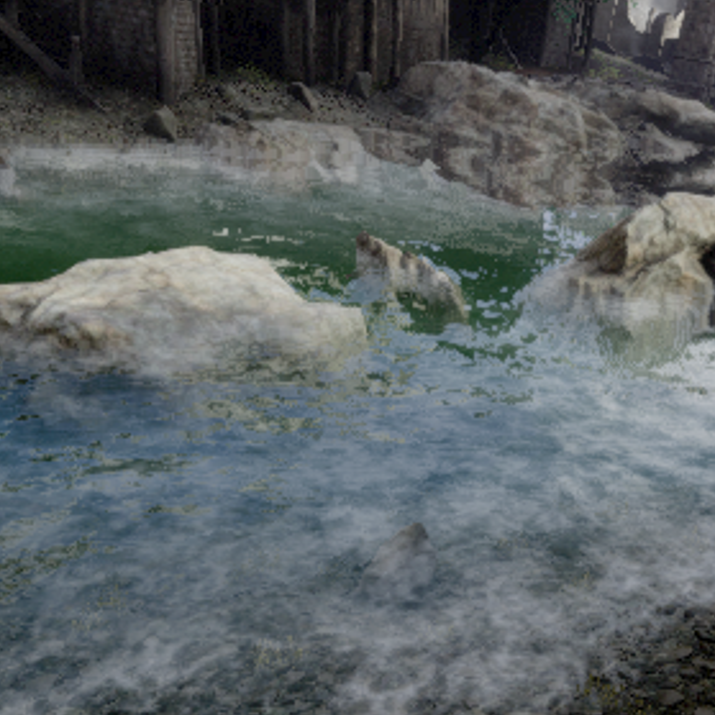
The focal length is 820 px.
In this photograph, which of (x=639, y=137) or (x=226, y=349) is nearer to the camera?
(x=226, y=349)

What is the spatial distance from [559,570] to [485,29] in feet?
167

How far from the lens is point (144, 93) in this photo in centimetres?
3208

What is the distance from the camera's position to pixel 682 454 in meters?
13.1

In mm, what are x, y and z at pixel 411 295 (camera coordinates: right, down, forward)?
(1331, -1332, 19148)

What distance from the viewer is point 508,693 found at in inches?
272

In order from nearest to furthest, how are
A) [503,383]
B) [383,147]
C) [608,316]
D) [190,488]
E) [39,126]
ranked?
[190,488] < [503,383] < [608,316] < [39,126] < [383,147]

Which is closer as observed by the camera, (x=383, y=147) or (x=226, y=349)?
(x=226, y=349)

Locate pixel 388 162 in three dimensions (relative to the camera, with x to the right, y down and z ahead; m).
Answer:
(1.40, -6.89, 31.57)

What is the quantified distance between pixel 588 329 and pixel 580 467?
6.58 m

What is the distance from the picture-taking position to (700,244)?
766 inches

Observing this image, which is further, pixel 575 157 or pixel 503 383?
pixel 575 157

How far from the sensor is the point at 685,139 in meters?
44.6

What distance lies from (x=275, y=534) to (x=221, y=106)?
25155 millimetres

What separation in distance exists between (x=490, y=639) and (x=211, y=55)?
32.3m

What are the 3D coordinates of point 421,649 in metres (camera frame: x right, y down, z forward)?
(0.62, 2.86, 7.80)

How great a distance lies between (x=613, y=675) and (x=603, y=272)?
1302cm

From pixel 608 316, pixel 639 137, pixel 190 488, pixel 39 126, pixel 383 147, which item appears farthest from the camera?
pixel 639 137

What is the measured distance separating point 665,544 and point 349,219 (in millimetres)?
19069

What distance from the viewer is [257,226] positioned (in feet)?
81.6

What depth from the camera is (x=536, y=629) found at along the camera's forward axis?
7.88 meters

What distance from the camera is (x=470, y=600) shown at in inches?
340

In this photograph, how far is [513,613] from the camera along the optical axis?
27.1ft
